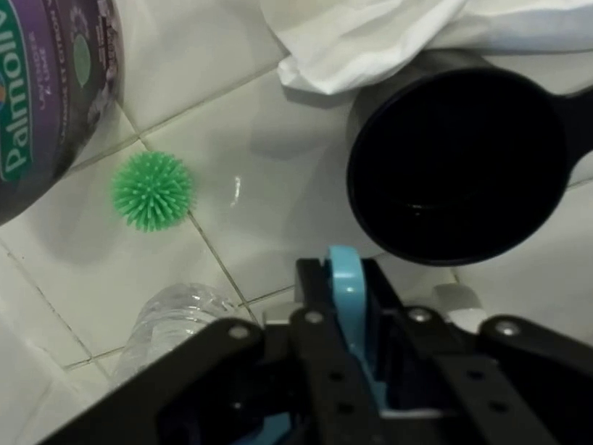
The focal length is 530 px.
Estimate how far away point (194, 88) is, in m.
0.25
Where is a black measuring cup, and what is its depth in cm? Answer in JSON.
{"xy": [470, 145], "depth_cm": 23.3}
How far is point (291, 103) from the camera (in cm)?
24.8
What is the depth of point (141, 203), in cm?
24.6
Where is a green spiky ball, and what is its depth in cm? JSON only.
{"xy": [151, 181], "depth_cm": 24.7}
